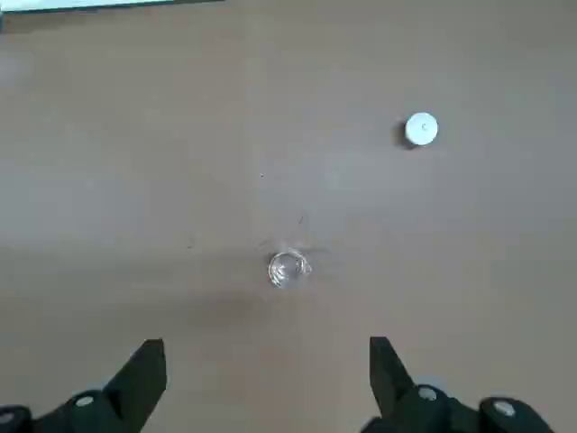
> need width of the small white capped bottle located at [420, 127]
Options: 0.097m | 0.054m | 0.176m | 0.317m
0.054m
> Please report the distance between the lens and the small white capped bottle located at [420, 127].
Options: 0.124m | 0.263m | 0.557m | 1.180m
0.557m
